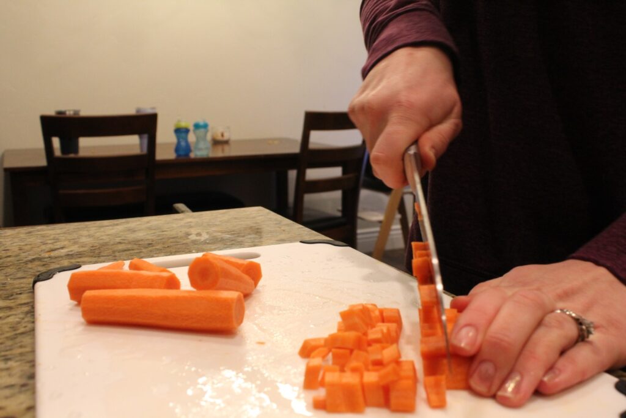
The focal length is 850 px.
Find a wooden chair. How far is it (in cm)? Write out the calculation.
Location: (332, 183)
Opposite edges: (324, 111), (337, 239)
Apparent span = √((337 - 324)² + (239 - 111)²) = 129 px
Actual span ≈ 50.0 cm
Depth = focal length × actual span / apparent span = 850 × 50.0 / 129 = 329.5 cm
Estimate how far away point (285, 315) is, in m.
1.302
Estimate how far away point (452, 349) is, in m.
1.076
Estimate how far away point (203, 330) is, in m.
1.233
